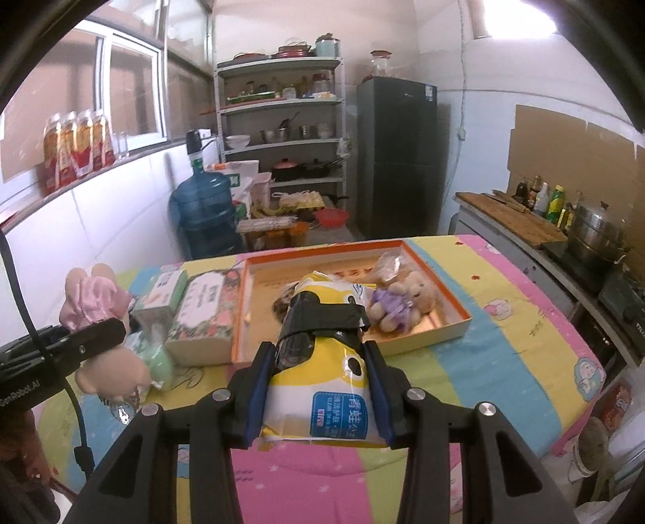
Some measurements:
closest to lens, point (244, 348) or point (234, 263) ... point (244, 348)
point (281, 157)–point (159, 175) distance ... 1.47 m
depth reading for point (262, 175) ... 1.44 m
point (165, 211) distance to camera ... 0.84 m
